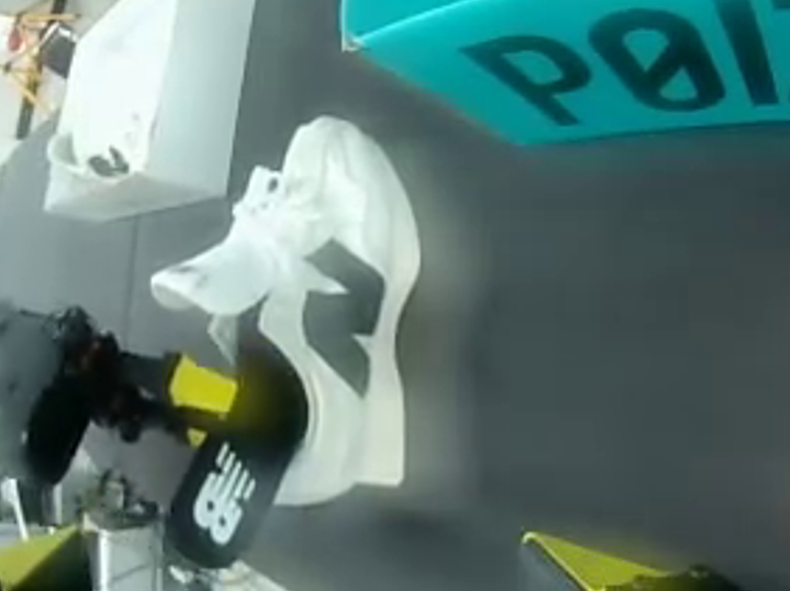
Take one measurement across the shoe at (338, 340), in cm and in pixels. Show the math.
True size ≈ 22.2 cm
Edges: (246, 185), (403, 450)
Size in the image = sqrt((403 - 246)^2 + (450 - 185)^2) = 308 px
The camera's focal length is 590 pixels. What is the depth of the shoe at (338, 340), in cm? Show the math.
Depth = focal length * true size / size in the image = 590 * 22.2 / 308 = 42.5 cm
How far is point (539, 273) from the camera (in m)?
0.346
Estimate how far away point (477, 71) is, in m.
0.263
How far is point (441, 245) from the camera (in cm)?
40.5
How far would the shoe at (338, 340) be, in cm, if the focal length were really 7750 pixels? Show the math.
Depth = focal length * true size / size in the image = 7750 * 22.2 / 308 = 558.6 cm
